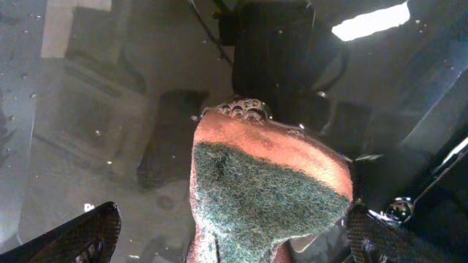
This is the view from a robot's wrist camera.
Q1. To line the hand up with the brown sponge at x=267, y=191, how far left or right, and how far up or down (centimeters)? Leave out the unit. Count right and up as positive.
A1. (+1, +2)

